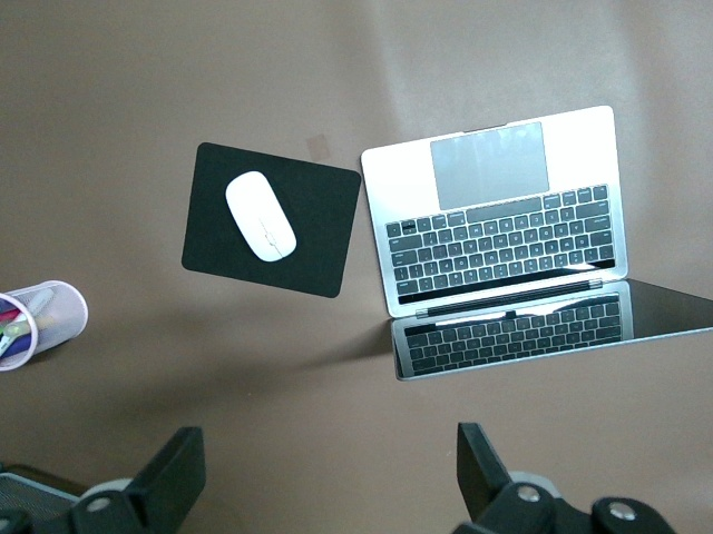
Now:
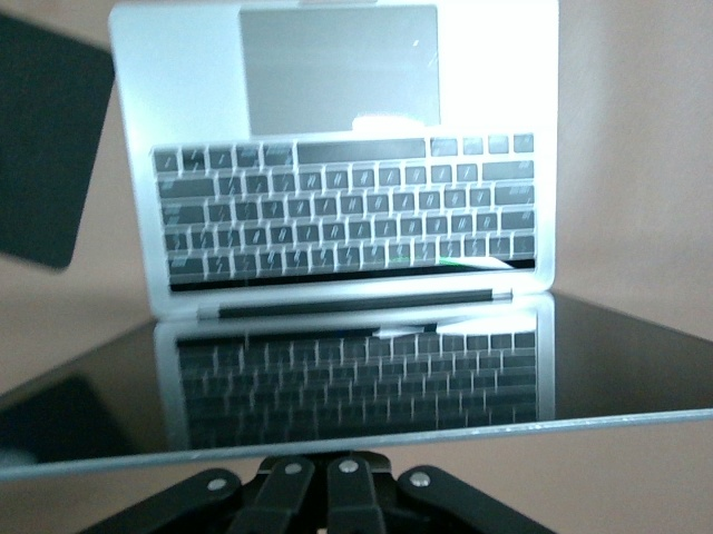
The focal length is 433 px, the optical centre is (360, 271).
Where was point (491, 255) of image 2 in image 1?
[586, 261]
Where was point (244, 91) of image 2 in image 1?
[435, 185]
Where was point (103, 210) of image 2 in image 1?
[358, 260]
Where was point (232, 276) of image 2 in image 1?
[434, 288]
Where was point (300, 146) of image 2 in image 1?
[468, 211]
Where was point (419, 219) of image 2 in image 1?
[540, 244]
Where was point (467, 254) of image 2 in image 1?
[571, 261]
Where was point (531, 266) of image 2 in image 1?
[612, 265]
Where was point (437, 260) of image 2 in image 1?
[553, 267]
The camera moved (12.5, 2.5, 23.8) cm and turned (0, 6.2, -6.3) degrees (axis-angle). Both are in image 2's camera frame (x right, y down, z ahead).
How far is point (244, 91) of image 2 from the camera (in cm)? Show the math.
Same point in image 1: (435, 185)
Lens distortion: small
Without the rotation = (435, 185) rotated by (0, -6.2, 6.3) degrees = (396, 192)
Shift in x = 396 − 244 = 152 px
Pixels from centre = 396 − 360 = 36 px
Depth = (focal length × move right − pixels from centre × move ahead) ÷ shift = (433 × 12.5 − 36 × 23.8) ÷ 152 = (5412.5 − 856.8) ÷ 152 = 4555.7 ÷ 152 = 30.0 cm
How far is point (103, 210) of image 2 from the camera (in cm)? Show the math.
Same point in image 1: (358, 260)
Lens distortion: small
Without the rotation = (358, 260) rotated by (0, -6.2, 6.3) degrees = (312, 257)
Shift in x = 312 − 103 = 209 px
Pixels from centre = 312 − 360 = -48 px
Depth = (focal length × move right − pixels from centre × move ahead) ÷ shift = (433 × 12.5 − (-48) × 23.8) ÷ 209 = (5412.5 − (-1142.4)) ÷ 209 = 6554.9 ÷ 209 = 31.4 cm
